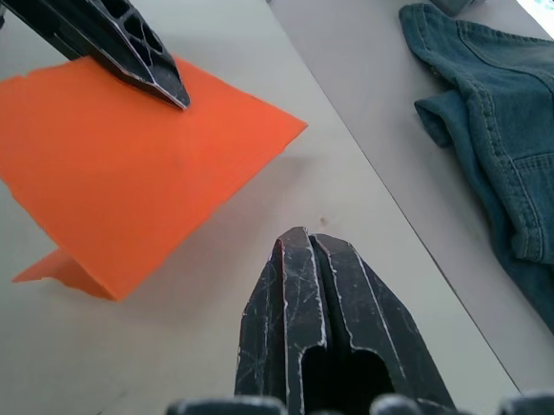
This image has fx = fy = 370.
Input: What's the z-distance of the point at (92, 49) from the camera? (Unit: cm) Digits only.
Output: 15.1
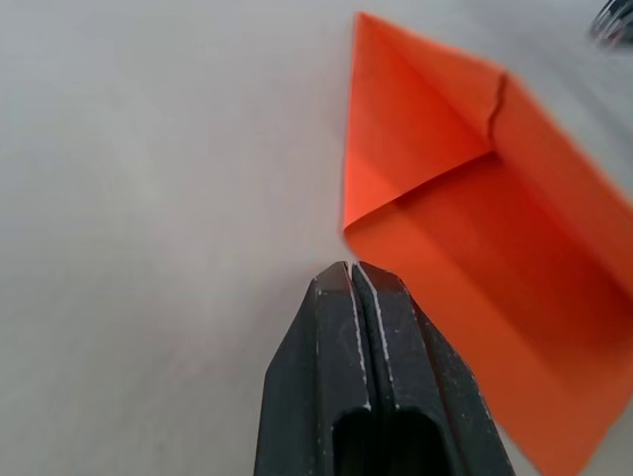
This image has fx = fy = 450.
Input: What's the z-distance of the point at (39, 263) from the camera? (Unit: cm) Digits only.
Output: 9.4
